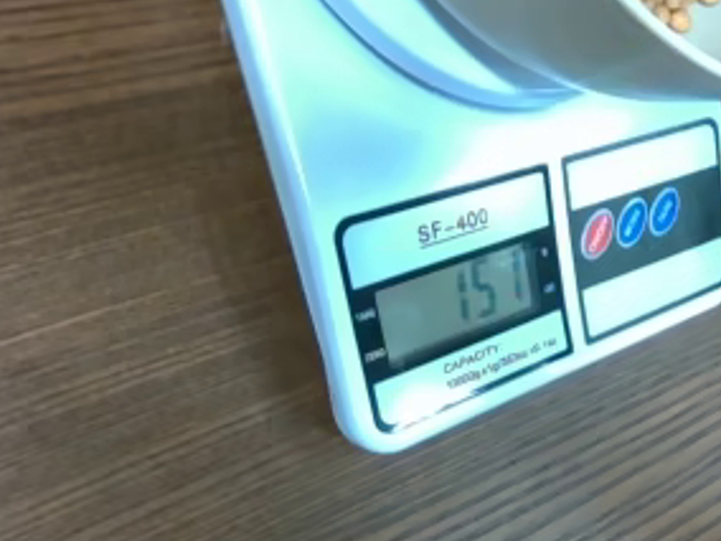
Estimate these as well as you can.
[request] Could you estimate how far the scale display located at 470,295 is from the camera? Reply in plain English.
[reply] It's about 0.216 m away.
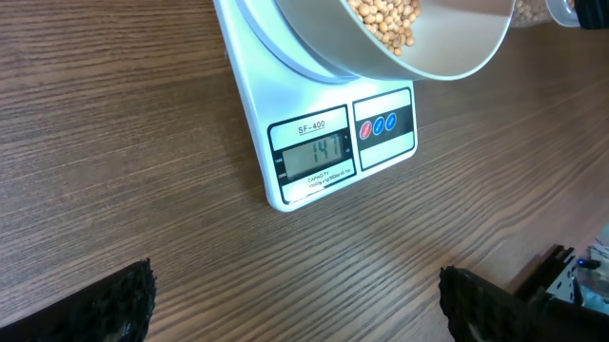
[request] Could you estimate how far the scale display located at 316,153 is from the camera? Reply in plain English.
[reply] It's about 0.215 m away.
